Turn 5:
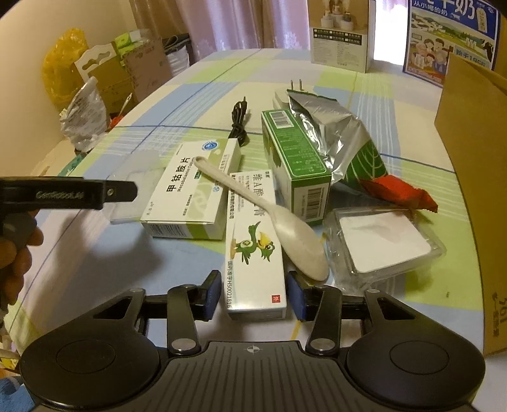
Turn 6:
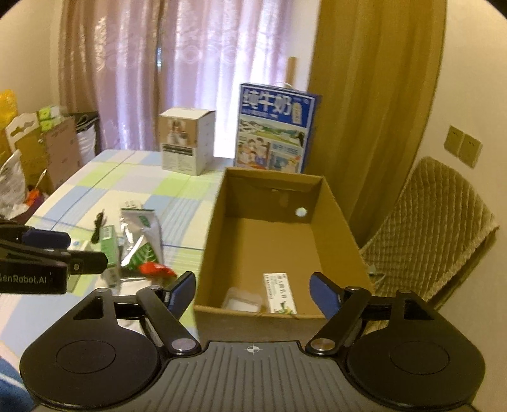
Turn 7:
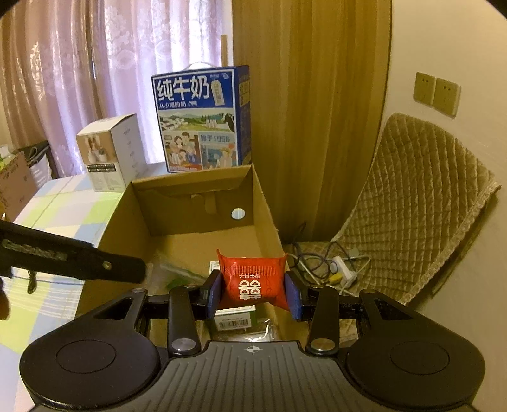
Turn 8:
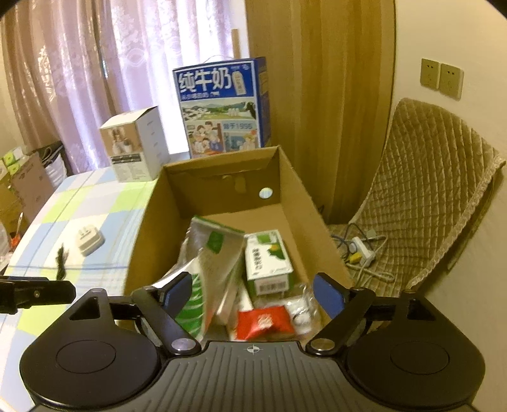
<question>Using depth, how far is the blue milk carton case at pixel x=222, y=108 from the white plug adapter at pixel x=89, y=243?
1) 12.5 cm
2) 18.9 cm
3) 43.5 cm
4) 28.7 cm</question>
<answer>3) 43.5 cm</answer>
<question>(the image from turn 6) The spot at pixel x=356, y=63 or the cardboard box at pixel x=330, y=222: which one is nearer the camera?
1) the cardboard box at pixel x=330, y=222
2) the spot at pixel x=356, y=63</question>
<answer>1) the cardboard box at pixel x=330, y=222</answer>
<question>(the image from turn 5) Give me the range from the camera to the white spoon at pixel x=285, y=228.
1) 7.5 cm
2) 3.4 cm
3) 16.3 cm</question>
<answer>3) 16.3 cm</answer>
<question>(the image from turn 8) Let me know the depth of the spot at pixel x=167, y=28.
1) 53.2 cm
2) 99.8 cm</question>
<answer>2) 99.8 cm</answer>
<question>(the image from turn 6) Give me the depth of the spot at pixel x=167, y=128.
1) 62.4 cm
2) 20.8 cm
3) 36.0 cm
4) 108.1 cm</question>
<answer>1) 62.4 cm</answer>
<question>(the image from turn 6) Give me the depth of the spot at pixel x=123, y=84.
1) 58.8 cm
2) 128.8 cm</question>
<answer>2) 128.8 cm</answer>
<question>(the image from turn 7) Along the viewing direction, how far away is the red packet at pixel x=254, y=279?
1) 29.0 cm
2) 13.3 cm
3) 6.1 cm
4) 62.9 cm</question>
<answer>2) 13.3 cm</answer>
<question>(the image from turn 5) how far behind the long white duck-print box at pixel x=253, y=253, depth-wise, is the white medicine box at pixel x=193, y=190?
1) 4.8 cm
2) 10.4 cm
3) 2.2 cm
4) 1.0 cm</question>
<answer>1) 4.8 cm</answer>
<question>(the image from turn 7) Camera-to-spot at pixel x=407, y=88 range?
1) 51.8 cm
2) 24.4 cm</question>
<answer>1) 51.8 cm</answer>
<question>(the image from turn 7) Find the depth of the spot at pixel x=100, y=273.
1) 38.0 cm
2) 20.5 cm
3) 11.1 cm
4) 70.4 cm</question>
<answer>3) 11.1 cm</answer>
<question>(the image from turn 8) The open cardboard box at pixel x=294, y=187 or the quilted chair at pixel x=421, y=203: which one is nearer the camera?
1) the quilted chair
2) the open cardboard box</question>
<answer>2) the open cardboard box</answer>
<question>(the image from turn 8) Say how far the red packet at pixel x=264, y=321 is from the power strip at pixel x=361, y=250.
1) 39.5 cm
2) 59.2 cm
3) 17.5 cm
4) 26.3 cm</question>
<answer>2) 59.2 cm</answer>
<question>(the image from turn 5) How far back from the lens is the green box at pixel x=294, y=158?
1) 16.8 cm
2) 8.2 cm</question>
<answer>1) 16.8 cm</answer>
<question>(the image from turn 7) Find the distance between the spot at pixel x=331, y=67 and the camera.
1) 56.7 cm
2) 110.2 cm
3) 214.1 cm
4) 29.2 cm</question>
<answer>1) 56.7 cm</answer>
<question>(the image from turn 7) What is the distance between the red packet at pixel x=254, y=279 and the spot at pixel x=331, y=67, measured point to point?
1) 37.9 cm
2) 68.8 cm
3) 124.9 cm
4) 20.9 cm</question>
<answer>2) 68.8 cm</answer>
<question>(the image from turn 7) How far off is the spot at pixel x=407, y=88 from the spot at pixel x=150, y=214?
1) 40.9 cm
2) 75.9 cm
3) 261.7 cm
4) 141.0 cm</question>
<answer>2) 75.9 cm</answer>
